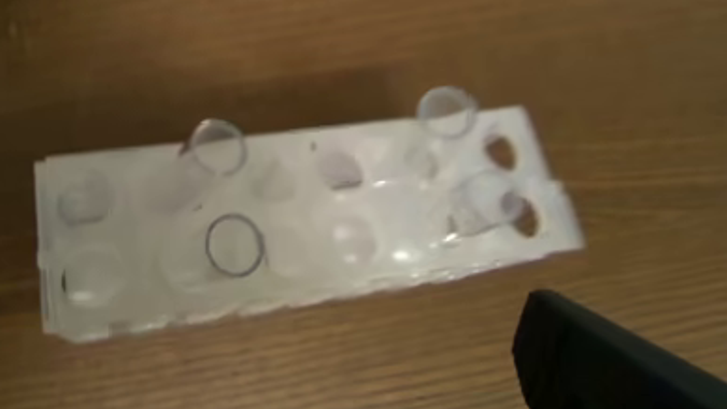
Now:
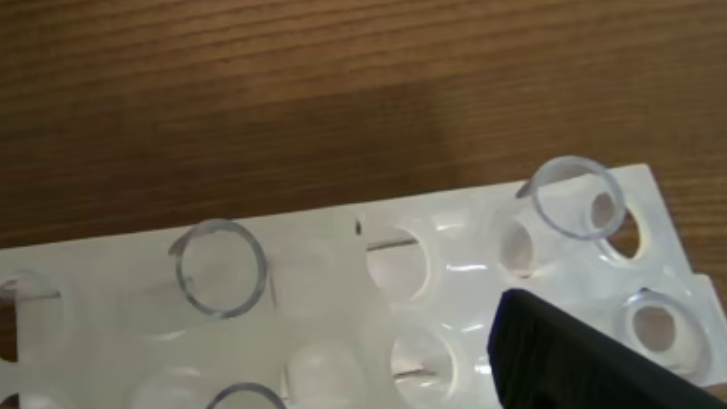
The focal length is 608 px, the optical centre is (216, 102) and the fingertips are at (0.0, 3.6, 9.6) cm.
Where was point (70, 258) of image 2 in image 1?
[116, 161]
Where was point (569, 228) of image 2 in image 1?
[444, 132]
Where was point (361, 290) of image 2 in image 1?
[314, 184]
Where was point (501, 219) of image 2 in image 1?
[416, 151]
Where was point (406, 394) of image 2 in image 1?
[344, 257]
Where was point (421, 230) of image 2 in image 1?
[357, 150]
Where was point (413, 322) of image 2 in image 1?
[351, 210]
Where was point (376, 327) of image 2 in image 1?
[323, 210]
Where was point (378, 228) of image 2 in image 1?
[328, 149]
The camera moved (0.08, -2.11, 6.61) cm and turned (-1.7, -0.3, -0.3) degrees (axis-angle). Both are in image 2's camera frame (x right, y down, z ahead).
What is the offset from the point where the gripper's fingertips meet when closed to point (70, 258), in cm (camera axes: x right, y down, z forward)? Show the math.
In image 1: (116, 161)
Lens distortion: small
Without the rotation = (116, 161) rotated by (1.7, 0.3, 0.3) degrees = (119, 142)
Disparity in y = 142 − 258 = -116 px
Pixels from centre = 142 − 102 = 40 px
Depth = (focal length × move down − pixels from centre × move ahead) ÷ disparity = (608 × (-2.11) − 40 × 6.61) ÷ (-116) = (-1282.88 − 264.4) ÷ (-116) = -1547.28 ÷ (-116) = 13.3 cm
Right of the camera = (x − centre x) × depth ÷ focal length = (70 − 216) × 13.3 ÷ 608 = -3.2 cm
Down from the camera = (y − centre y) × depth ÷ focal length = (258 − 102) × 13.3 ÷ 608 = 3.4 cm
From the fingertips = (right, down, depth) − fingertips = (-3.2, 3.4, 13.3) − (0.0, 3.6, 9.6) = (-3.2, -0.2, 3.7) cm
Between the fingers? no
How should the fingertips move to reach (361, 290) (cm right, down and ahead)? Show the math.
In image 1: (314, 184)
Lens distortion: small
Without the rotation = (314, 184) rotated by (1.7, 0.3, 0.3) degrees = (317, 166)
Disparity in y = 166 − 290 = -124 px
Pixels from centre = 166 − 102 = 64 px
Depth = (focal length × move down − pixels from centre × move ahead) ÷ disparity = (608 × (-2.11) − 64 × 6.61) ÷ (-124) = (-1282.88 − 423.04) ÷ (-124) = -1705.92 ÷ (-124) = 13.8 cm
Right of the camera = (x − centre x) × depth ÷ focal length = (361 − 216) × 13.8 ÷ 608 = 3.3 cm
Down from the camera = (y − centre y) × depth ÷ focal length = (290 − 102) × 13.8 ÷ 608 = 4.3 cm
From the fingertips = (right, down, depth) − fingertips = (3.3, 4.3, 13.8) − (0.0, 3.6, 9.6) = (3.3, 0.7, 4.2) cm
Between the fingers? no
